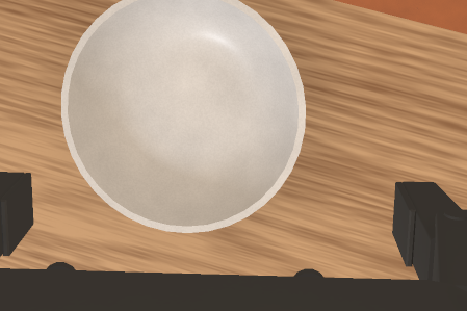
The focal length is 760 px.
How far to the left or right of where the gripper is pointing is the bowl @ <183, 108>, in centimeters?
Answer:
Left 2.5 centimeters.
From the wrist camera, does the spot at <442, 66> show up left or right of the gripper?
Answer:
Right.
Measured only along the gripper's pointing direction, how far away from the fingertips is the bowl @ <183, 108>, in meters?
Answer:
0.179 meters.
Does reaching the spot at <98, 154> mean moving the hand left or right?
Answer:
Left.
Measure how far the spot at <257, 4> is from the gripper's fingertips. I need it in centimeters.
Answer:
18.5 centimeters.
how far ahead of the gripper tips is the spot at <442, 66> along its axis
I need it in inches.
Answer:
6.7 inches.
